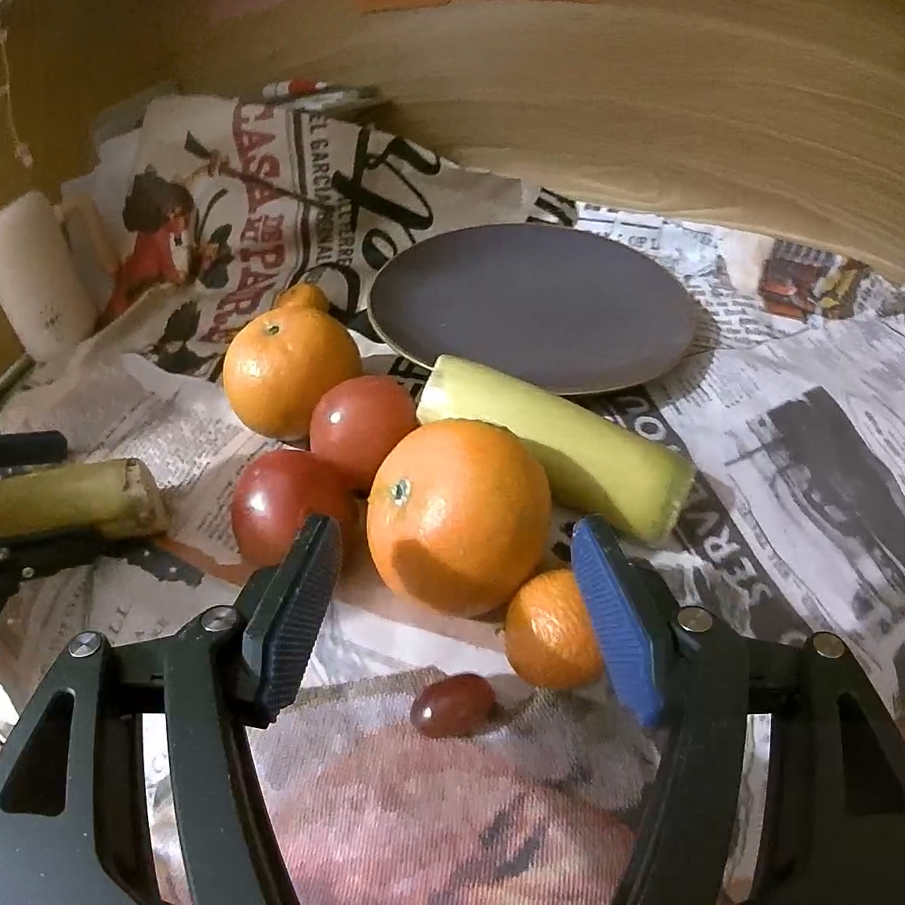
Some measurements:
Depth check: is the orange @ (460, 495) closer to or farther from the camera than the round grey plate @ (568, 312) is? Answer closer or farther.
Closer.
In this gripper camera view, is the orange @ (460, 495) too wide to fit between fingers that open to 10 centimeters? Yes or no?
No.
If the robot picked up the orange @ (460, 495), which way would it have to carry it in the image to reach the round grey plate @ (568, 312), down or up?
Up.
